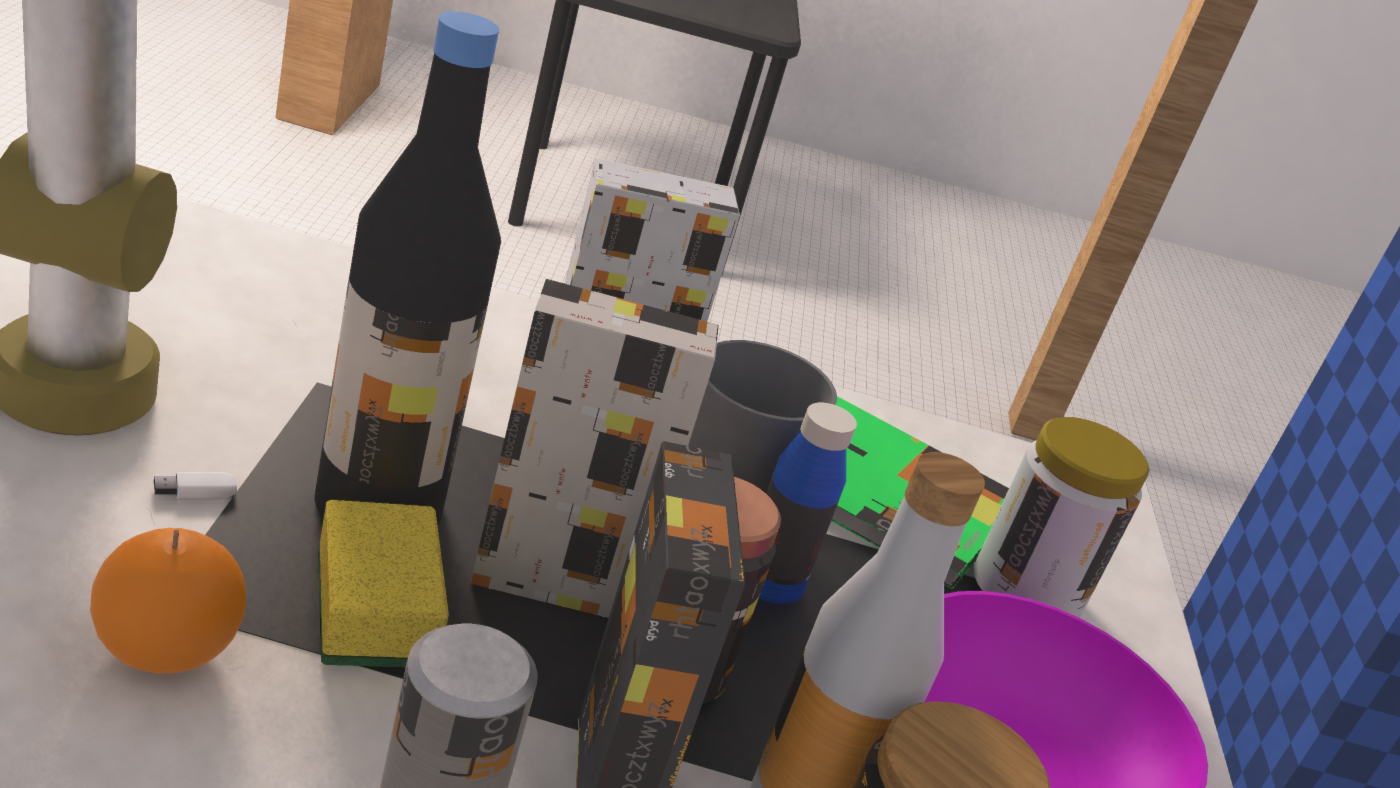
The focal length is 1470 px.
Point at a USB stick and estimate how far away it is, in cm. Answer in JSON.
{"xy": [196, 485], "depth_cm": 83.4}
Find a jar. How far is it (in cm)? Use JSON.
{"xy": [1063, 515], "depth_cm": 90.0}
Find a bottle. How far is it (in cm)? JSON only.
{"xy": [807, 497], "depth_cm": 85.6}
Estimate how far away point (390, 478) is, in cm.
82.4
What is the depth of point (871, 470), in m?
1.030
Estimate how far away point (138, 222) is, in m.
0.809
